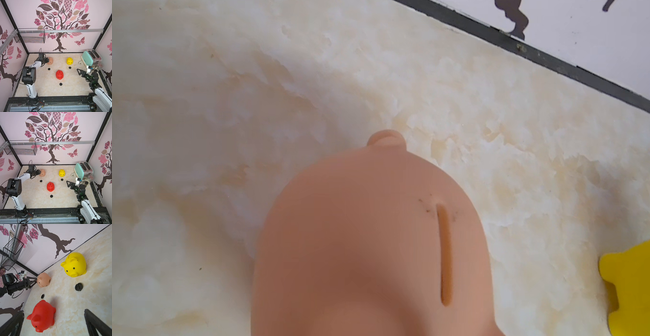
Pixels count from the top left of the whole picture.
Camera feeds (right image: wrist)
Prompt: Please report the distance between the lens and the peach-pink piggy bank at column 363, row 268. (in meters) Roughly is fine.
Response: 0.10 m.

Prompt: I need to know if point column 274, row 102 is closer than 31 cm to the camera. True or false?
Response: True.

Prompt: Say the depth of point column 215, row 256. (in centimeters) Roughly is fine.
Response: 16 cm.

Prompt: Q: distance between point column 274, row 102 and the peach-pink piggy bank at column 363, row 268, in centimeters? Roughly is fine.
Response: 14 cm.

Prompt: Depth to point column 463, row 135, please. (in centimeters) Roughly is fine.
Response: 28 cm.

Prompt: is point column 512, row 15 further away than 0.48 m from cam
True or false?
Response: False.

